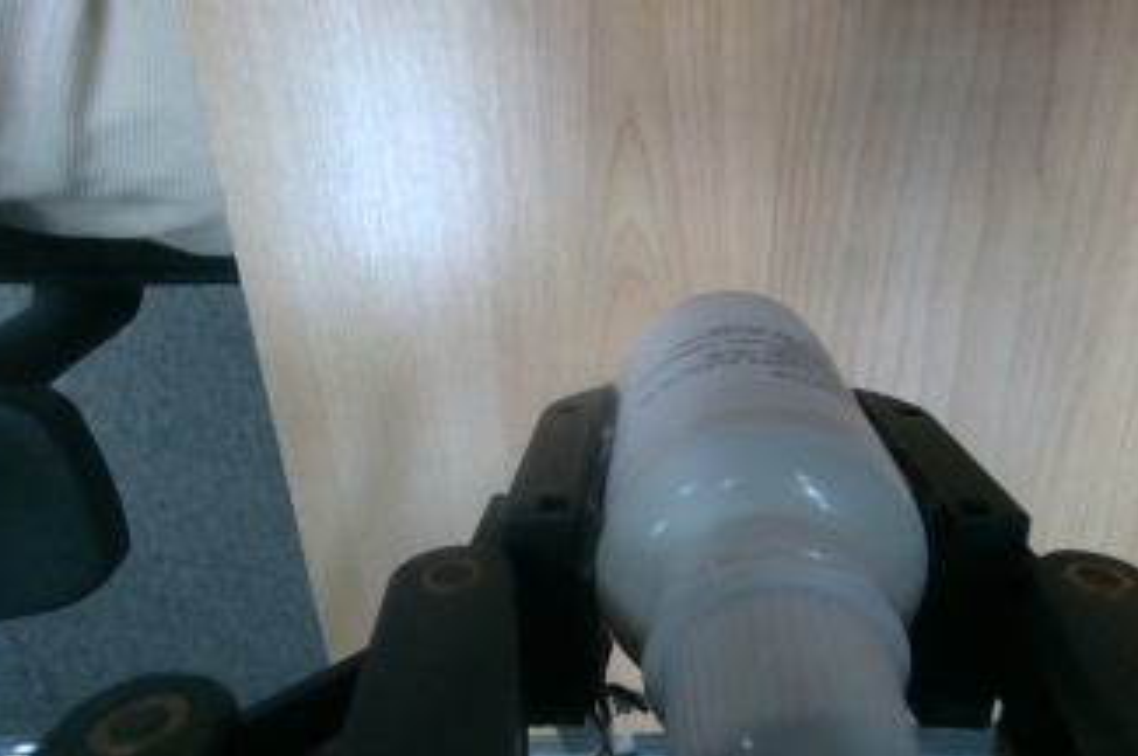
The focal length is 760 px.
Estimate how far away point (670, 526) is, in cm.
7.2
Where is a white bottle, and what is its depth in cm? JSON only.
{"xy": [761, 547], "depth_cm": 6.7}
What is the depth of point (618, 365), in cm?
25.8
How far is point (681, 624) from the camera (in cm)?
6.5
